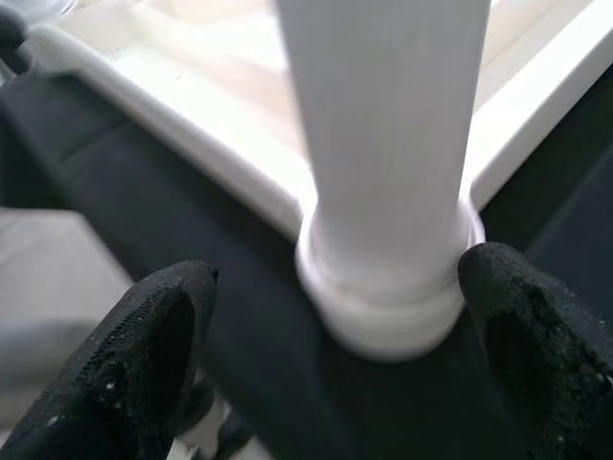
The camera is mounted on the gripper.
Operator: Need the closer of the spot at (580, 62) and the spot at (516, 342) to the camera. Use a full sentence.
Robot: For the spot at (580, 62) versus the spot at (516, 342), closer to the camera is the spot at (516, 342).
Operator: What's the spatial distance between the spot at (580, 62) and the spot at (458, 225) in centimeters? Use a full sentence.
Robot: Going straight from the spot at (580, 62) to the spot at (458, 225) covers 10.2 centimeters.
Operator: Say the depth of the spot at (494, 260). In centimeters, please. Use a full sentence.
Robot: The spot at (494, 260) is at a depth of 8.4 centimeters.
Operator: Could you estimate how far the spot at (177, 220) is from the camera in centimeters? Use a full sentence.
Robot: The z-distance from the camera to the spot at (177, 220) is 18.9 centimeters.
